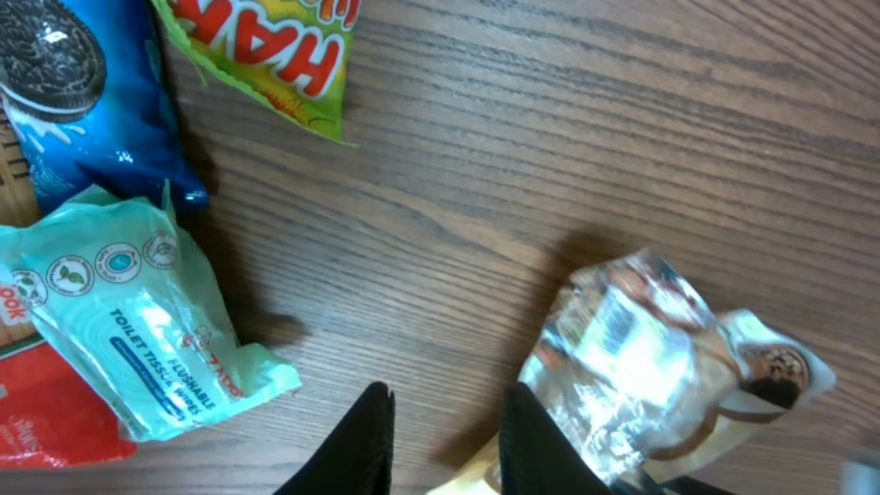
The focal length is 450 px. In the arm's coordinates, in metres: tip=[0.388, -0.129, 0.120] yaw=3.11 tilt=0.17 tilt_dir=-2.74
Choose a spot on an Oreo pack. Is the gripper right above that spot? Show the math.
Oreo pack: at (87, 103)
Going straight down, the gripper lands at: (398, 219)
Gap right in the picture ≈ -0.102 m
Gap up in the picture ≈ 0.055 m
Picture right, in the arm's axes = (cos(yaw), sin(yaw)) = (cos(3.11), sin(3.11)) = (-1.000, 0.032)
Picture up, in the arm's axes = (-sin(yaw), cos(yaw)) = (-0.032, -1.000)
Move = gap right × picture right + gap up × picture up = -0.102 × (-1.000, 0.032) + 0.055 × (-0.032, -1.000) = (0.100, -0.058) m
Goal = tip + move = (0.388, -0.129) + (0.100, -0.058) = (0.488, -0.187) m
Length of the move = √(0.100² + (-0.058)²) = 0.116 m
Lined up (within 0.02 m)? 0.116 ≥ 0.02, so no
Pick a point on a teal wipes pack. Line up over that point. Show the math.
Teal wipes pack: at (107, 270)
Going straight down, the gripper lands at: (398, 219)
Gap right in the picture ≈ -0.104 m
Gap up in the picture ≈ 0.001 m
Picture right, in the arm's axes = (cos(yaw), sin(yaw)) = (cos(3.11), sin(3.11)) = (-1.000, 0.032)
Picture up, in the arm's axes = (-sin(yaw), cos(yaw)) = (-0.032, -1.000)
Move = gap right × picture right + gap up × picture up = -0.104 × (-1.000, 0.032) + 0.001 × (-0.032, -1.000) = (0.104, -0.004) m
Goal = tip + move = (0.388, -0.129) + (0.104, -0.004) = (0.492, -0.133) m
Length of the move = √(0.104² + (-0.004)²) = 0.104 m
Lined up before moving (within 0.02 m)? 0.104 ≥ 0.02, so no
